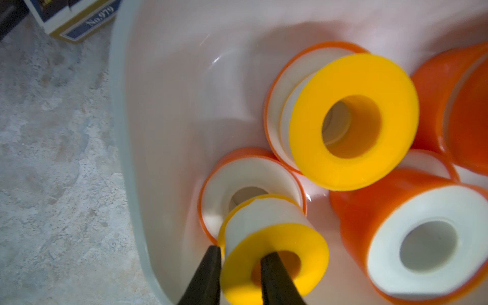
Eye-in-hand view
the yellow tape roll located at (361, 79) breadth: 5.7 centimeters.
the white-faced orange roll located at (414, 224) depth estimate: 8.7 centimeters.
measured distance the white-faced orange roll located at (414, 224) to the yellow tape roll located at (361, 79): 7.5 centimeters.
